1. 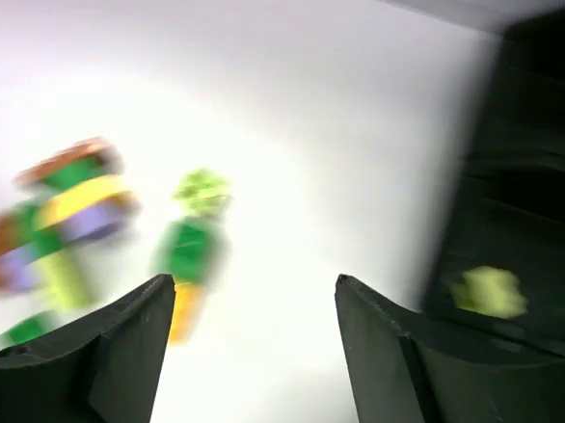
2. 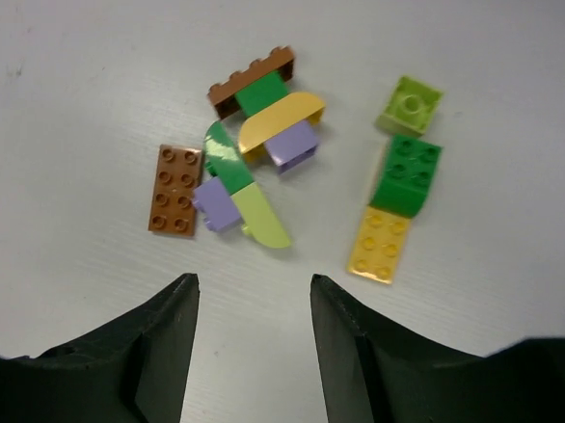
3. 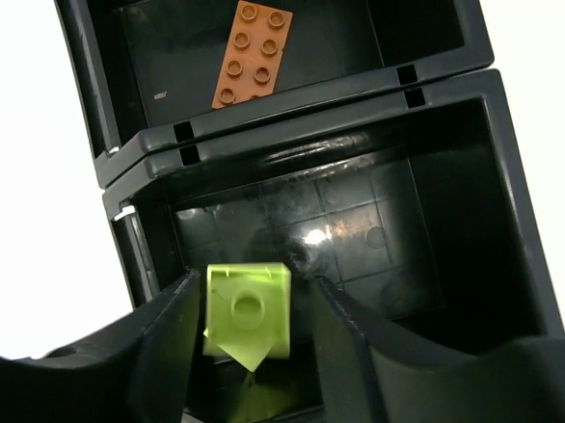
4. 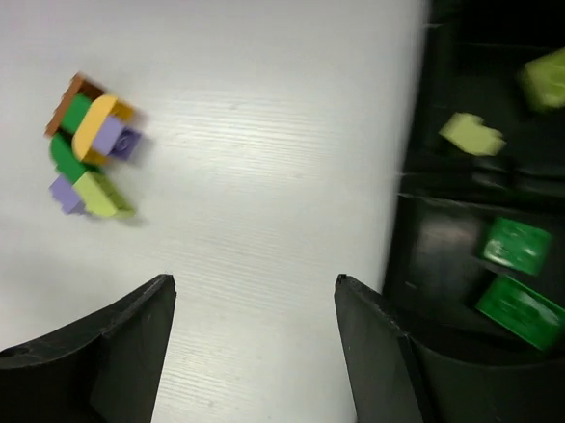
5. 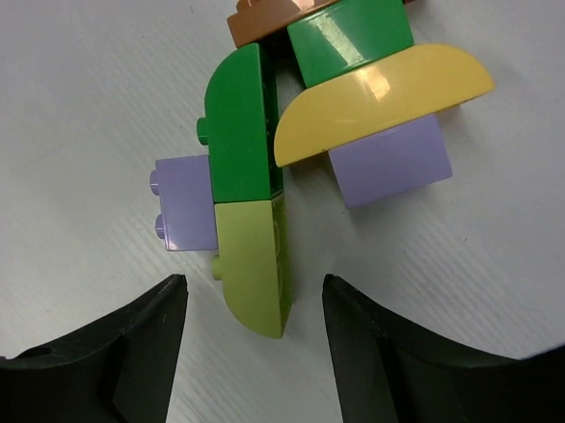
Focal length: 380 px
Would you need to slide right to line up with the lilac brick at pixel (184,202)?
No.

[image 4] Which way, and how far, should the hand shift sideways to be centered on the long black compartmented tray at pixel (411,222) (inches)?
Roughly 4.2 in right.

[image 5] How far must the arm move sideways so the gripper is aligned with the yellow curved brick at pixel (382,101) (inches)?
1.4 in right to line up with the yellow curved brick at pixel (382,101).

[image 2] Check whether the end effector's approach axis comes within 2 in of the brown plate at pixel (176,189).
No.

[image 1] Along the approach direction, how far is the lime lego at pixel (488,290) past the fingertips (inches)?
Approx. 2.5 in.

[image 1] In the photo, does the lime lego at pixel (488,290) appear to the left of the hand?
No.

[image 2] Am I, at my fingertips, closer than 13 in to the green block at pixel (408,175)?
Yes.

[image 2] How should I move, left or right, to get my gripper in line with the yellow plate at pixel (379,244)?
Right, that's it.

